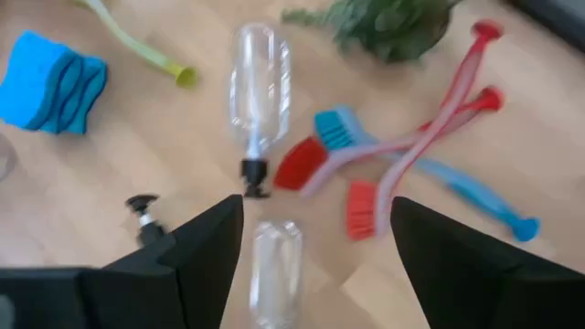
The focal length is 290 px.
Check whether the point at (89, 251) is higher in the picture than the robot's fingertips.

No.

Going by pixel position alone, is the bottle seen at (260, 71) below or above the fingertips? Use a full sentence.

The bottle seen at (260, 71) appears above the fingertips in the picture.

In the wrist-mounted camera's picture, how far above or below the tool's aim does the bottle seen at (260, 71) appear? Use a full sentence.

Looking through the wrist camera, the vertical separation between the gripper's forward line and the bottle seen at (260, 71) is 3 cm up.

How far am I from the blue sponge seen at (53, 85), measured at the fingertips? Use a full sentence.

The blue sponge seen at (53, 85) sits 39 cm from the gripper's fingertips.

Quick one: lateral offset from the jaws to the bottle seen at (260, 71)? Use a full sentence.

To be in line with the bottle seen at (260, 71), the fingertips should slide 5 cm to the left.

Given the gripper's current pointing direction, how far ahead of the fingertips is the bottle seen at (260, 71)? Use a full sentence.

The fingertips would come level with the bottle seen at (260, 71) after a forward move of 31 cm.

